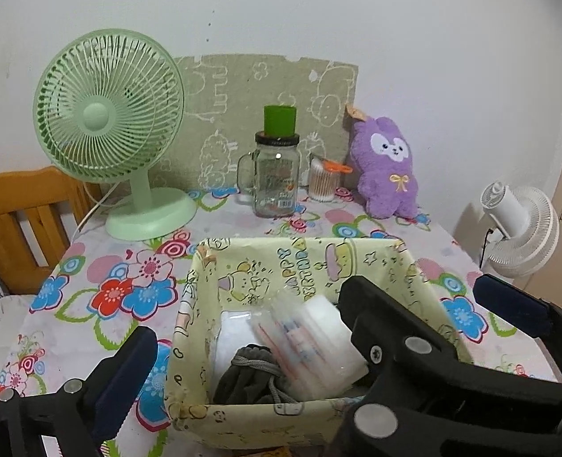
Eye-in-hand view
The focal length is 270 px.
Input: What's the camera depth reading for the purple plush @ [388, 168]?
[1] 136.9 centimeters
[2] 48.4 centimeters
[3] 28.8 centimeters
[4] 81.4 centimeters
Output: 2
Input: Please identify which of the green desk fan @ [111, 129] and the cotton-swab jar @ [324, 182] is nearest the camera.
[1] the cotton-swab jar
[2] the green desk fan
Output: 2
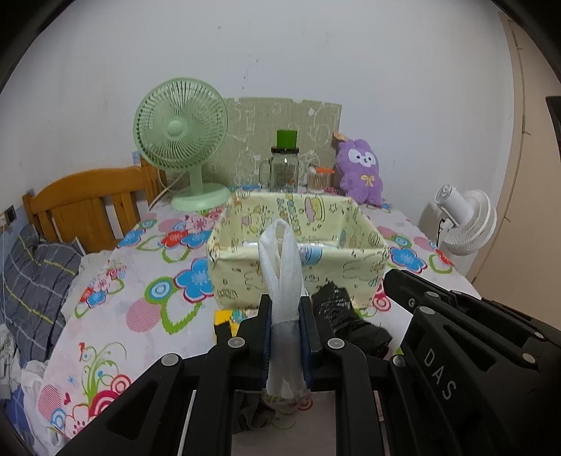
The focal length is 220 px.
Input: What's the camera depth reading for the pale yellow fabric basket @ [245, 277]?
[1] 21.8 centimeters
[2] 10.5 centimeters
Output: 1
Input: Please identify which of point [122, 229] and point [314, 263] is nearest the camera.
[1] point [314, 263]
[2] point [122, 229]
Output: 1
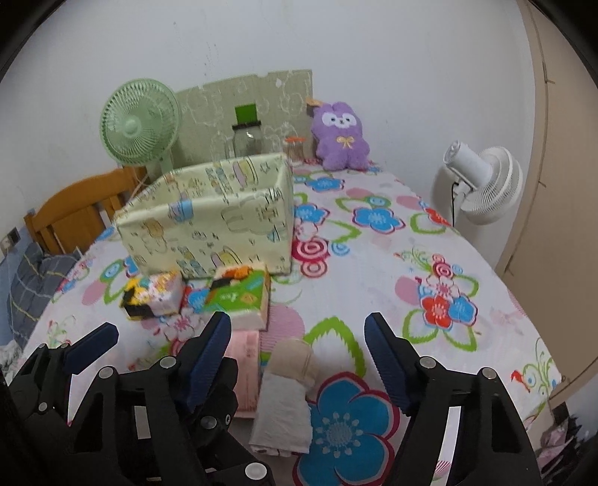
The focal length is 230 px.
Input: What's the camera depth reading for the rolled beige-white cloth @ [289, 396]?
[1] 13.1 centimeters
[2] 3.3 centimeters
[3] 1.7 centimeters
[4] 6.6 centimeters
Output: 1
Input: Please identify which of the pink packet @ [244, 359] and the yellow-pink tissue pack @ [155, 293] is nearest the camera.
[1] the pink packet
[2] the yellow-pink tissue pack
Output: 1
